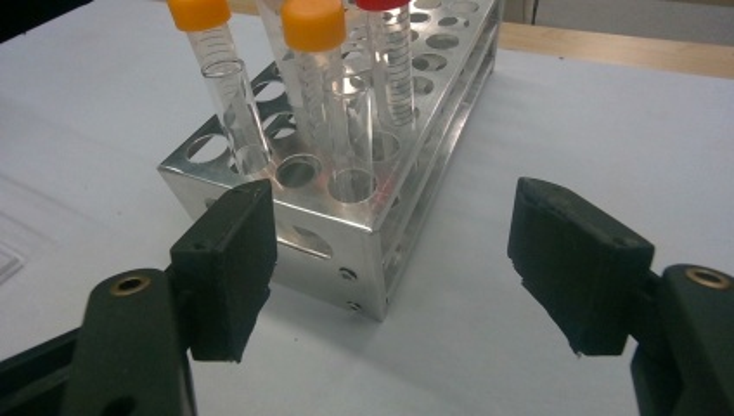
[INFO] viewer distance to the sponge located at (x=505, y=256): No sponge in this image
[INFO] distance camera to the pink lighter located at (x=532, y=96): Not in this picture
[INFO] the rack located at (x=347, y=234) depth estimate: 13.7 centimeters
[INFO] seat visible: No
